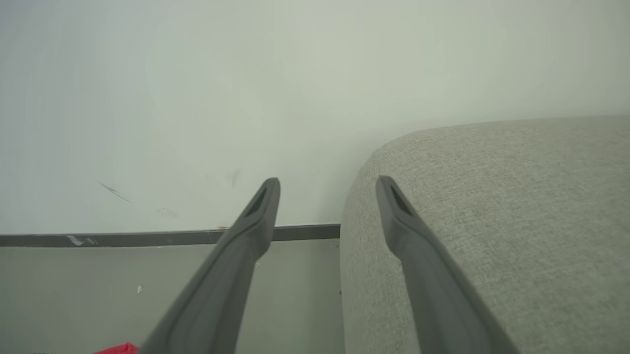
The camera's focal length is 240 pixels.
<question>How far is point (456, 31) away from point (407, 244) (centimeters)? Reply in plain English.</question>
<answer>31.6 centimetres or so.</answer>
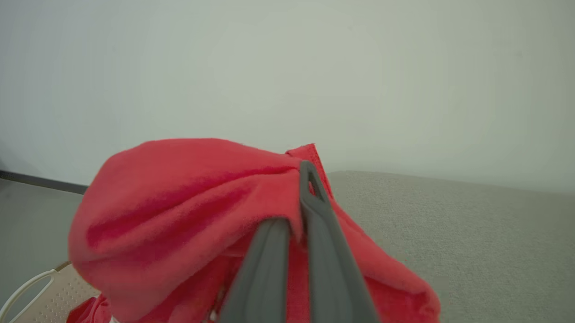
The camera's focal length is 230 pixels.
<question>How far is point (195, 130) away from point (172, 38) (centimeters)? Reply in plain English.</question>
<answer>22.5 centimetres or so.</answer>
